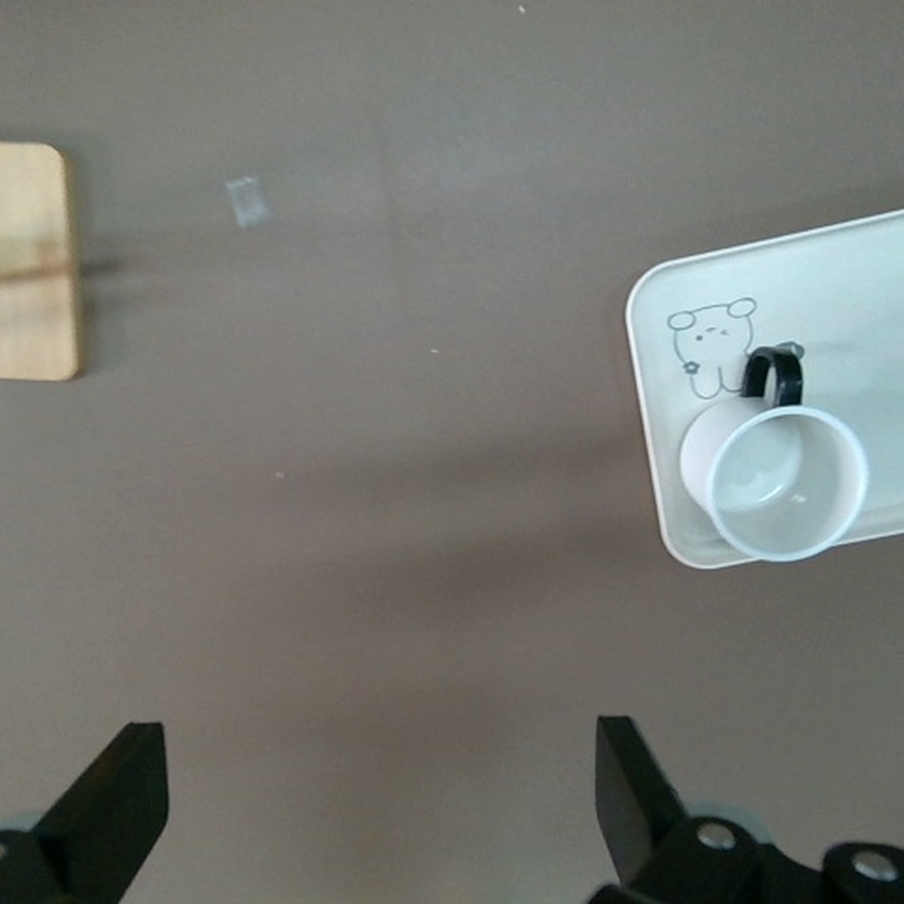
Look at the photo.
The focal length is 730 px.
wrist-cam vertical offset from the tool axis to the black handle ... 9.8 cm up
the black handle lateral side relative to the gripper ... right
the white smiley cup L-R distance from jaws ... 25.2 cm to the right
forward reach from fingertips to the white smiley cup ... 35.3 cm
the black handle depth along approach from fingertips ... 32.0 cm
